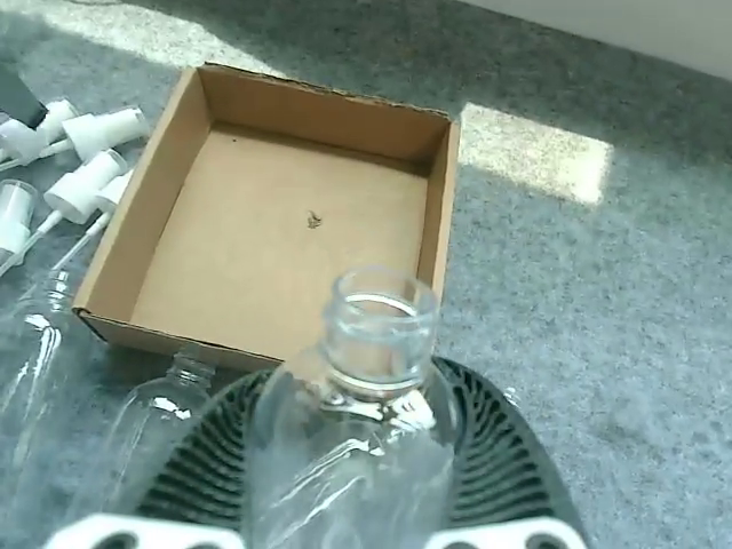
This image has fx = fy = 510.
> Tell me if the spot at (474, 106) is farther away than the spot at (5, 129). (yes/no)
yes
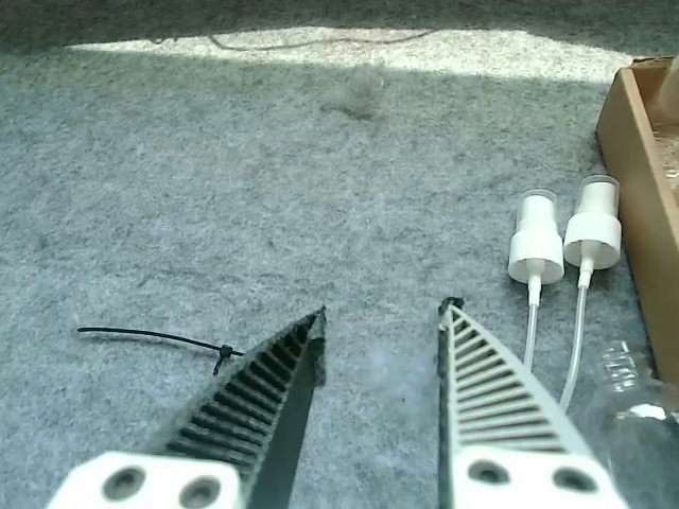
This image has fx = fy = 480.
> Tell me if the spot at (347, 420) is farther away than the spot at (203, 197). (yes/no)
no
